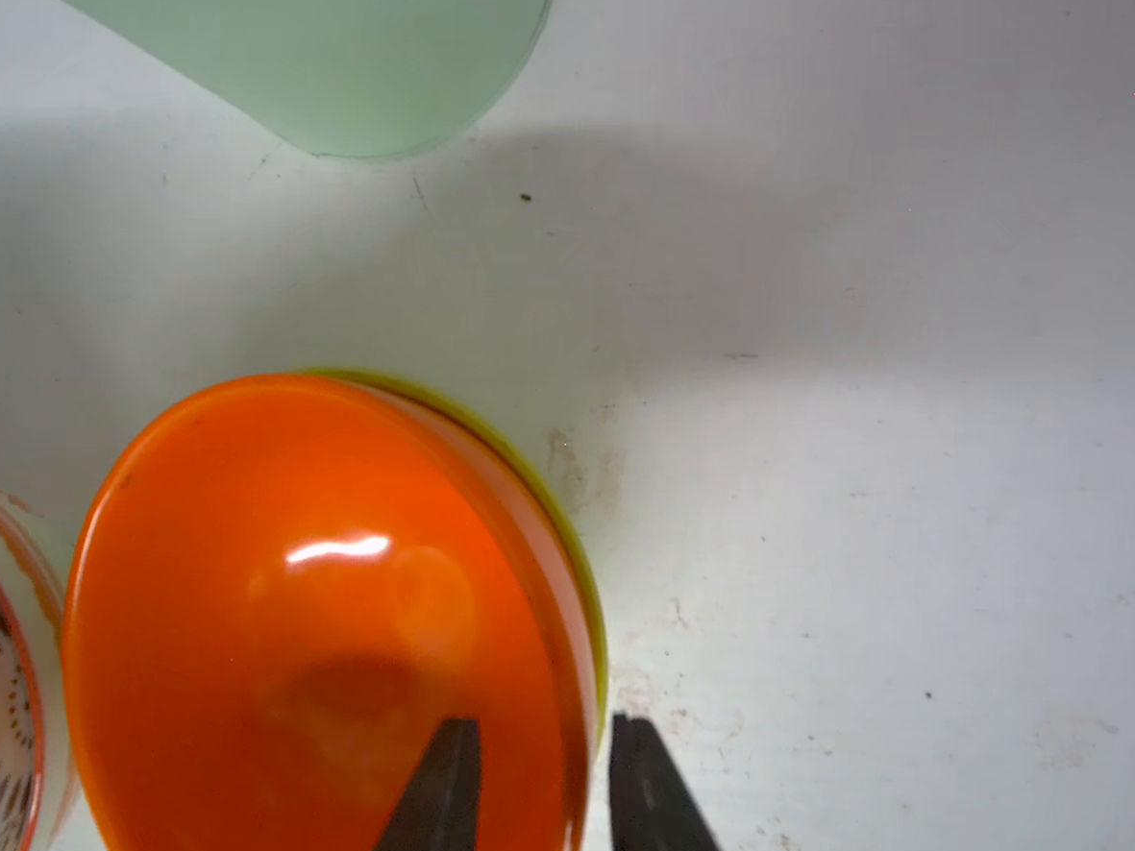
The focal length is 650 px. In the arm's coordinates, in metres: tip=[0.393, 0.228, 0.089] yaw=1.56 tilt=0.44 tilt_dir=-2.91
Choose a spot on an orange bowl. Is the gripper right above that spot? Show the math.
Orange bowl: pixel (303, 631)
Where the gripper would land: (541, 725)
Gap right in the image: about -0.059 m
Gap up in the image: about -0.005 m, ignoring height (the point only appears above the landing spot because of the viewpoint)
Image right, in the arm's axes = (cos(yaw), sin(yaw)) = (cos(1.56), sin(1.56)) = (0.011, 1.000)
Image up, in the arm's axes = (-sin(yaw), cos(yaw)) = (-1.000, 0.011)
Move = gap right * image right + gap up * image up = -0.059 * (0.011, 1.000) + (-0.005) * (-1.000, 0.011) = (0.004, -0.059) m
Goal = tip + move = (0.393, 0.228) + (0.004, -0.059) = (0.397, 0.169) m
Distance to move = sqrt(0.004^2 + (-0.059)^2) = 0.059 m
Lined up (within 0.02 m)? 0.059 >= 0.02, so no
